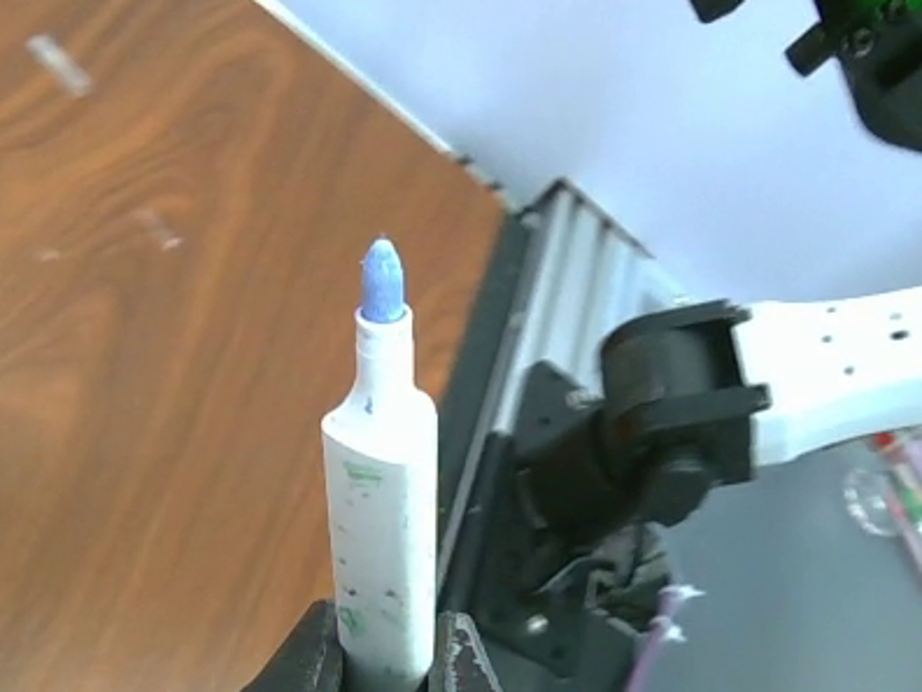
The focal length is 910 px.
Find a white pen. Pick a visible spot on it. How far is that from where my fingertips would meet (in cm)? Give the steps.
Where the fingertips would meet: at (392, 628), depth: about 14.8 cm
White pen: at (380, 530), depth: about 10.2 cm
Forward = object depth - fingertip depth = 10.2 - 14.8 = -4.6 cm
Right of the fingertips: about 0.1 cm
Down from the fingertips: about -1.9 cm
Distance = sqrt(forward^2 + right^2 + down^2) = sqrt((-4.6)^2 + 0.1^2 + (-1.9)^2) = 5.0 cm
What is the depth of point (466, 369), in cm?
54.8
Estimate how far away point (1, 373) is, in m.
0.367
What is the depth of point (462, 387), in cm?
53.7
